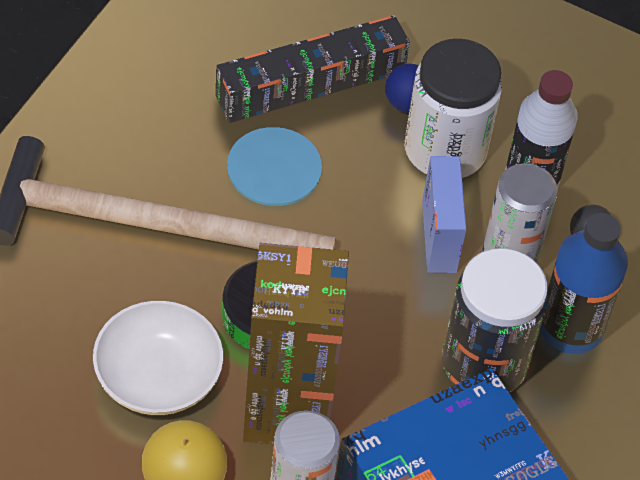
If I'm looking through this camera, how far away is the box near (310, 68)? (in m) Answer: ~1.94 metres
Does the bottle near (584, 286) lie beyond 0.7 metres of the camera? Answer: yes
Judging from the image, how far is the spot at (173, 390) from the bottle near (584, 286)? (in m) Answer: ~0.38 metres
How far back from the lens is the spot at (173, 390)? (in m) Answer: ~1.79 metres
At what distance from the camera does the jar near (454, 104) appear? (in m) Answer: ~1.84 metres
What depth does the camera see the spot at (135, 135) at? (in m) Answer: ~1.95 metres
